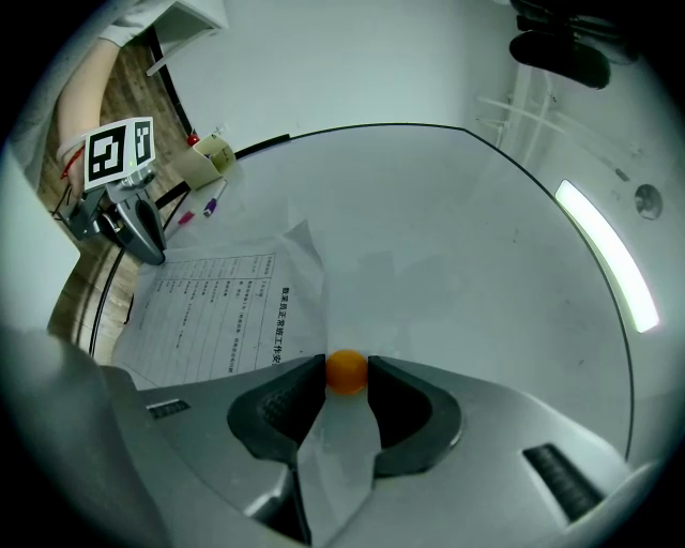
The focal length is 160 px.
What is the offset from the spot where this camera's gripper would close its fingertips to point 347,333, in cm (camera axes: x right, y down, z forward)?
(0.9, -1.1, 0.7)

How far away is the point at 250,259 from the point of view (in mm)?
159

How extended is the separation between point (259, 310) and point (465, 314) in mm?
170

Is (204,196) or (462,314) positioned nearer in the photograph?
(462,314)

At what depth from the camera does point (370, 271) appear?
0.136 metres

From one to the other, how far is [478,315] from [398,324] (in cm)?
6.9

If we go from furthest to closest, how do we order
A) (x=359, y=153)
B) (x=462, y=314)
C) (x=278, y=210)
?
1. (x=359, y=153)
2. (x=278, y=210)
3. (x=462, y=314)

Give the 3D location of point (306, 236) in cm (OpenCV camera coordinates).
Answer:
(-4.0, -4.1, 16.5)

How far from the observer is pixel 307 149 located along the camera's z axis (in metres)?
0.303

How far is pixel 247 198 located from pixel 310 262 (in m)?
0.191

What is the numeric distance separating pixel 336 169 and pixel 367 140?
0.486ft

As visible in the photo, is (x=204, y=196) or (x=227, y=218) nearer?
(x=227, y=218)

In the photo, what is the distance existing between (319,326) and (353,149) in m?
0.326

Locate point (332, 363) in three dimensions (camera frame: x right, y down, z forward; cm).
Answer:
(-0.9, 6.4, 10.9)

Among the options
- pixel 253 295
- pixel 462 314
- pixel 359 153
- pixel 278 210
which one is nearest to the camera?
pixel 462 314

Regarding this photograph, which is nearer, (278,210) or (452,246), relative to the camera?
(452,246)

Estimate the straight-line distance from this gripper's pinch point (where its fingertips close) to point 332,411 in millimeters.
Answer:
42

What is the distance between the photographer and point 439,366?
0.095 m

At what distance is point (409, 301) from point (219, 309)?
174 mm

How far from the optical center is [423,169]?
0.210 m

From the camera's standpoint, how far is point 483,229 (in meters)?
0.145

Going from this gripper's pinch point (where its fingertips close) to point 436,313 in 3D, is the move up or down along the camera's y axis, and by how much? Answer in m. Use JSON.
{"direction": "up", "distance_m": 0.024}

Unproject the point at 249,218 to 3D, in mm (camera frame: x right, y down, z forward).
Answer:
(-130, -78, 198)

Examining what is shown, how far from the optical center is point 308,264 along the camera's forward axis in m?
0.146

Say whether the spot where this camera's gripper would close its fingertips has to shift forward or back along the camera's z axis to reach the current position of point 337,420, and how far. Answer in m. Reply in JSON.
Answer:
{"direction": "back", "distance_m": 0.022}

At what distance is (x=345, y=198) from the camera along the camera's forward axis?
0.189 metres

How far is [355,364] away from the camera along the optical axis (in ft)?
0.352
